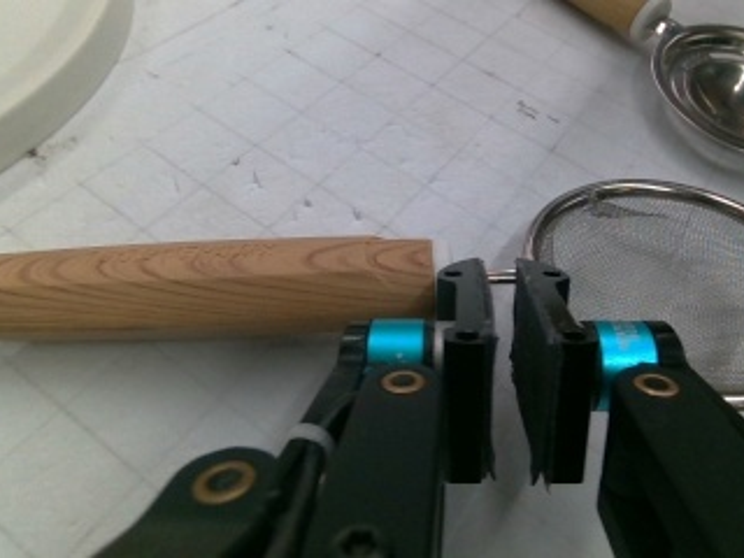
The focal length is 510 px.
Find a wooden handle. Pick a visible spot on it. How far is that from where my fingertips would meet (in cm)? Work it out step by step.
Where the fingertips would meet: pixel (491, 312), depth ≈ 11.4 cm
Wooden handle: pixel (298, 284), depth ≈ 9.9 cm
Forward = object depth − fingertip depth = 9.9 − 11.4 = -1.5 cm
Right of the fingertips ≈ -3.9 cm
Down from the fingertips ≈ -0.6 cm
Total distance = √(forward² + right² + down²) = √((-1.5)² + (-3.9)² + (-0.6)²) = 4.2 cm
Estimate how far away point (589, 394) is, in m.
0.074
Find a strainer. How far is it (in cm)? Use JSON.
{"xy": [673, 256], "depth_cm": 14.1}
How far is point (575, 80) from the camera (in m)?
0.185
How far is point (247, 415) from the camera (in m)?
0.108
